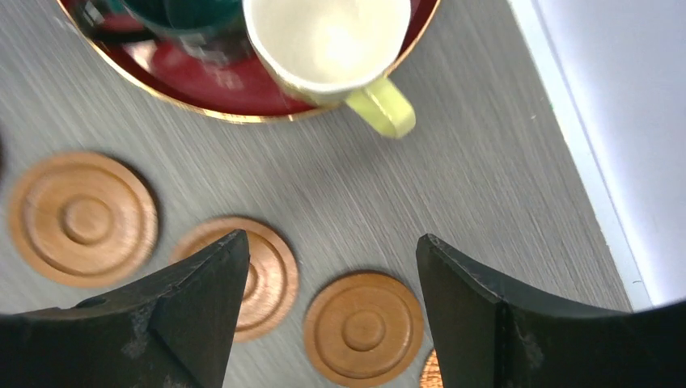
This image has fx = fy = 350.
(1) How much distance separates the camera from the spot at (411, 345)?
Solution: about 321 millimetres
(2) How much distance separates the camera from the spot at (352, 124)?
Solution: about 298 millimetres
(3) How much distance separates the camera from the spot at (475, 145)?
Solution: about 312 millimetres
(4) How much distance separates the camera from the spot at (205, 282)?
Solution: about 102 millimetres
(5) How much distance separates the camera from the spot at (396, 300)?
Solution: about 313 millimetres
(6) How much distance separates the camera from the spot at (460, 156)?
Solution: about 312 millimetres
